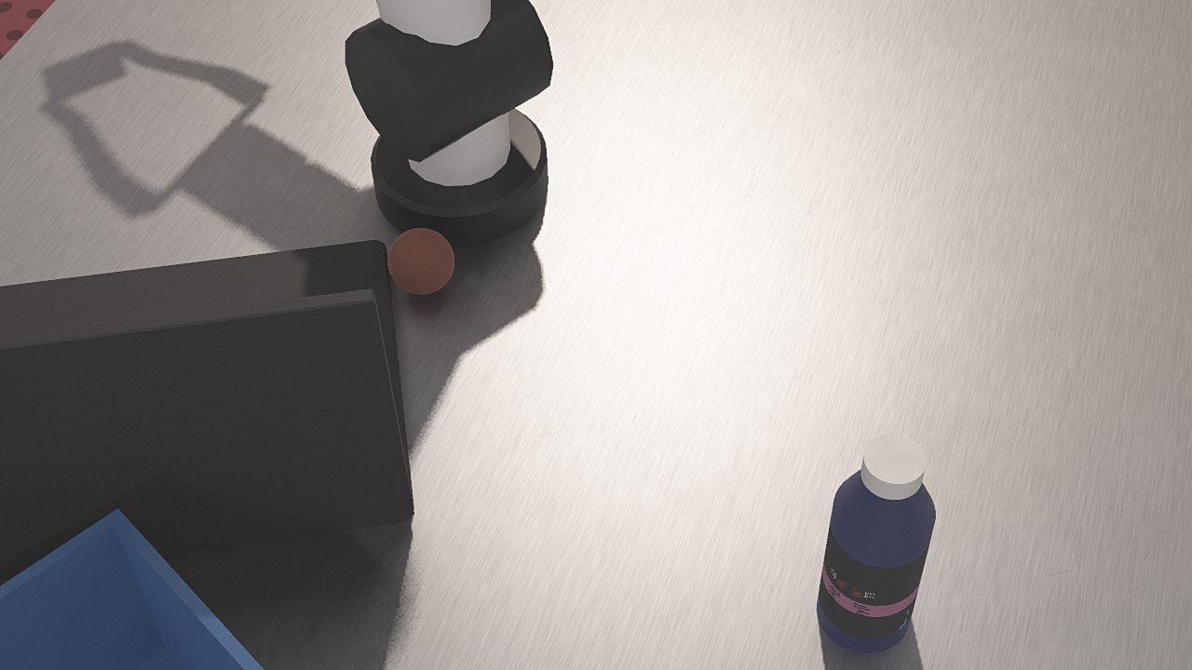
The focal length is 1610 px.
* **distance from camera to the laptop at (203,403):** 80.2 centimetres
* **the bottle at (876,547) depth estimate:** 79.4 centimetres
* **depth to point (226,549):** 91.8 centimetres
* **point (171,572)/the ball at (421,261) closer to camera:** point (171,572)
* **depth at point (833,330):** 102.0 centimetres
